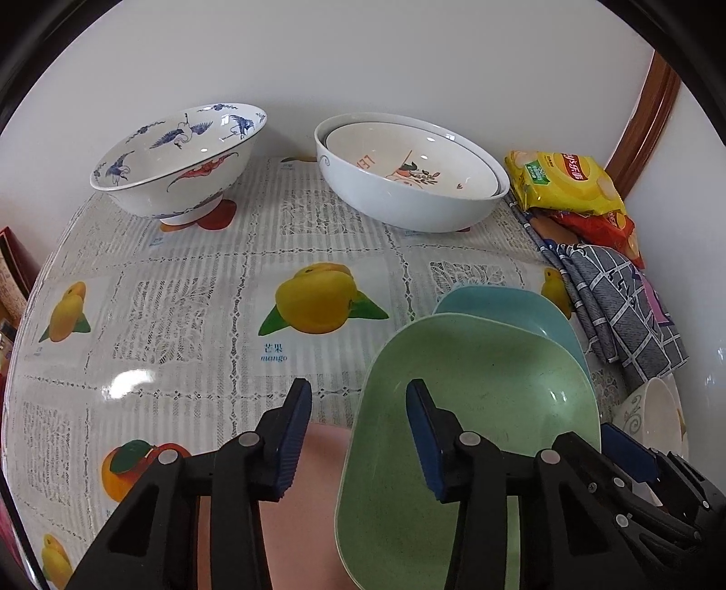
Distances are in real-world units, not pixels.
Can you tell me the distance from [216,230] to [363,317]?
6.14 inches

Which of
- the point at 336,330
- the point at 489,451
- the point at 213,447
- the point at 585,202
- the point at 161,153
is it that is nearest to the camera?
the point at 489,451

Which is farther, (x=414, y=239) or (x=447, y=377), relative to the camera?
(x=414, y=239)

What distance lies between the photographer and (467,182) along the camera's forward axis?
0.271 meters

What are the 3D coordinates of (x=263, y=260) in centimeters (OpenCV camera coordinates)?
(-7.5, -4.4, 21.0)

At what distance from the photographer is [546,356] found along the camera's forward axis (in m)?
0.137

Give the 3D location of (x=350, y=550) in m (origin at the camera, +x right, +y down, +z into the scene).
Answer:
(-0.003, 0.090, 0.079)

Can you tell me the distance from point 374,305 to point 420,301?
0.121 ft

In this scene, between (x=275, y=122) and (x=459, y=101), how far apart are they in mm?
248

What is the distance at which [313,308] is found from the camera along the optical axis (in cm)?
18.7

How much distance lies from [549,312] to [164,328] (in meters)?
0.301

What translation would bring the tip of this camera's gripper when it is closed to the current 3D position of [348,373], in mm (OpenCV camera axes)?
(-6, 1, 42)

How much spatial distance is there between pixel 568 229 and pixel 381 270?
0.329 m

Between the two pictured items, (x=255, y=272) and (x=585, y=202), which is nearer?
(x=255, y=272)

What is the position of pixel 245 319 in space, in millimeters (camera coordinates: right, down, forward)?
(-76, 2, 178)

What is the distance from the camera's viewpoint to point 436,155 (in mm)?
291

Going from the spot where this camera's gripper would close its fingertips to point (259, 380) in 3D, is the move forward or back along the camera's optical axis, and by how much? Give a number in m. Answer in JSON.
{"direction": "forward", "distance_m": 0.030}

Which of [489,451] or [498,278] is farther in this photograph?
[498,278]

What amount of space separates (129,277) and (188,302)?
78mm

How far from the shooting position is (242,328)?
0.573ft

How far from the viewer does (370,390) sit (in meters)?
0.117

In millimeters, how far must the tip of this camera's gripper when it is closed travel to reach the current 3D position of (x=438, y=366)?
44

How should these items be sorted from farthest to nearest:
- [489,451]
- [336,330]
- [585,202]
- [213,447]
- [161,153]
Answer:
[585,202], [161,153], [336,330], [213,447], [489,451]

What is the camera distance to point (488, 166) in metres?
0.253

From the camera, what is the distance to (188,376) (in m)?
0.152

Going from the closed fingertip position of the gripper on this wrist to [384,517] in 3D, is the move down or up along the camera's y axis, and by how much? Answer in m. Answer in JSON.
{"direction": "down", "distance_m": 0.057}

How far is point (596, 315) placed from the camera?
20.9cm
